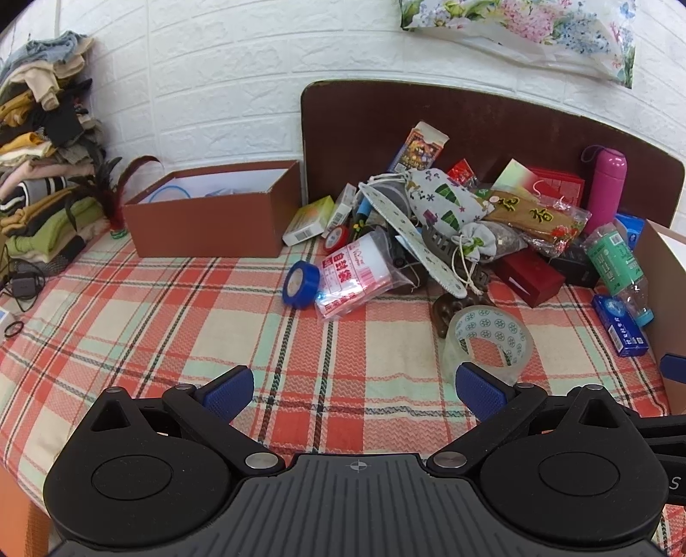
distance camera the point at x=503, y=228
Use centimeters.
41.4
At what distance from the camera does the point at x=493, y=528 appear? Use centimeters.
3.8
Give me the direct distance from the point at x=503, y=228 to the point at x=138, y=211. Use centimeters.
57.0
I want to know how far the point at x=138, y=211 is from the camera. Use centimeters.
43.1
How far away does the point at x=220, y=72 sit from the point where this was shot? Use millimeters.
445
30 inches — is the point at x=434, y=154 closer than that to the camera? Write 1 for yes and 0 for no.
1
